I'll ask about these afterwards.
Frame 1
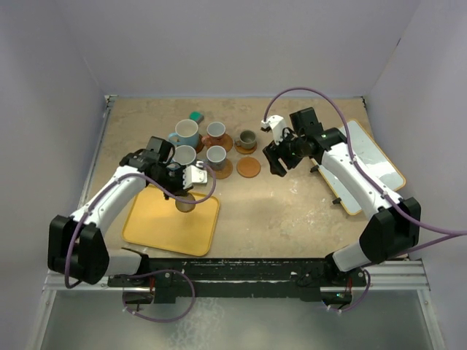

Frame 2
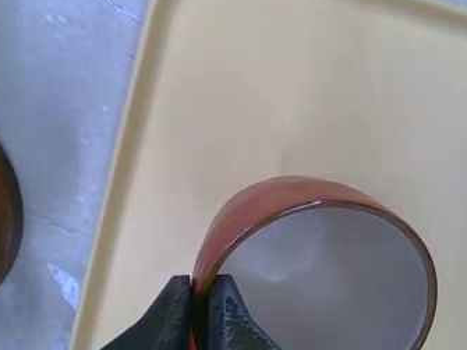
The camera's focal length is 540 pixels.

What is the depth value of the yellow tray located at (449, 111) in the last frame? 22.6 centimeters
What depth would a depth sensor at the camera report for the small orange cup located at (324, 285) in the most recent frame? 18.1 centimeters
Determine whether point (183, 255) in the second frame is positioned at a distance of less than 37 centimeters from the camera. Yep
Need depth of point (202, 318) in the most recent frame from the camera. 13.0 centimeters
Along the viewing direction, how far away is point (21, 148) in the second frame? 24.0 centimeters
